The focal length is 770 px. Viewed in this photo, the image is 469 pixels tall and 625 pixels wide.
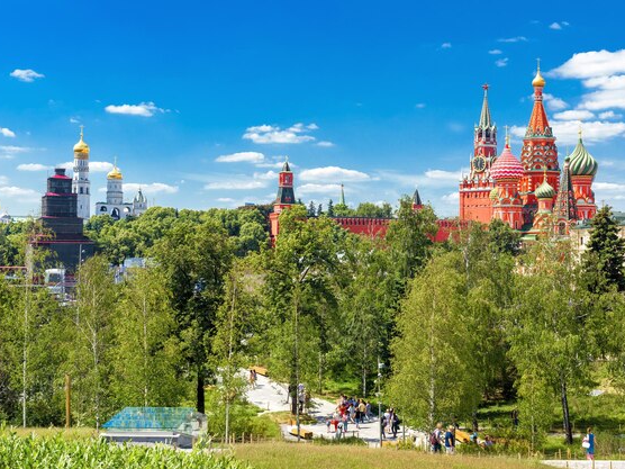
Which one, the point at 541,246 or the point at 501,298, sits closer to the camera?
the point at 541,246

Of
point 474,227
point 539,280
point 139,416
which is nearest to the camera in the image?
point 139,416

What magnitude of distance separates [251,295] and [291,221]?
206 inches

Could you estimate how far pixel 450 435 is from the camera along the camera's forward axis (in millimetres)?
29893

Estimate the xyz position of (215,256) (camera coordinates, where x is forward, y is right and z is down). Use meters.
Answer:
(37.16, -4.67, 1.08)

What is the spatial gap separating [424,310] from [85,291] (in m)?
17.4

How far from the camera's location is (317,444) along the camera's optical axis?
30040mm

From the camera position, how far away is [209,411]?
34.7 meters

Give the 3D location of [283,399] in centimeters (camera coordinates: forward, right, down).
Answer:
(4426, -164, 947)

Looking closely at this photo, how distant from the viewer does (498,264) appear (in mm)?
46200

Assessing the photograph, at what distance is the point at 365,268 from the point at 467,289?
7943 millimetres

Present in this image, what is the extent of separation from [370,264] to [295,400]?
1324cm

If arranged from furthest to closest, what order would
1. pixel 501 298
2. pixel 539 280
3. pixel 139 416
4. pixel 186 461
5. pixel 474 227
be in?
pixel 474 227 → pixel 501 298 → pixel 539 280 → pixel 139 416 → pixel 186 461

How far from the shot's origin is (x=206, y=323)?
36.6 metres

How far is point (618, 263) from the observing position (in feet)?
164

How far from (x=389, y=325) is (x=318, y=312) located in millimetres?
6722

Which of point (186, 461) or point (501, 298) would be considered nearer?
point (186, 461)

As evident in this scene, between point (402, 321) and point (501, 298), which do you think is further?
point (501, 298)

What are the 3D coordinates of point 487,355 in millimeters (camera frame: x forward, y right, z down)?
(38308, 8685, 6033)

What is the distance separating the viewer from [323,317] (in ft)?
136

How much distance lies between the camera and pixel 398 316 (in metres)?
40.3

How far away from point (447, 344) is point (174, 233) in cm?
1405

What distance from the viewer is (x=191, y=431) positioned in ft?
91.0
